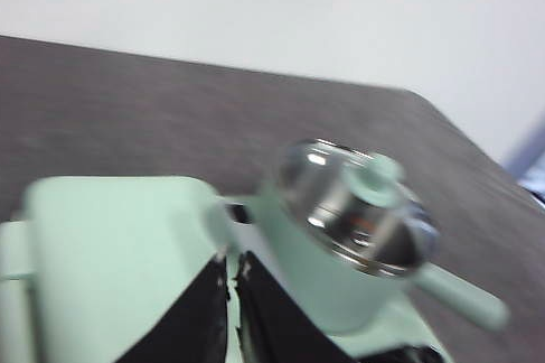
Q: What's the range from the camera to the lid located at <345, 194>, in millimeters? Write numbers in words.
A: four hundred twenty-one millimetres
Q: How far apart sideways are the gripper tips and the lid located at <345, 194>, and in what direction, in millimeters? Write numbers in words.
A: ninety-two millimetres to the right
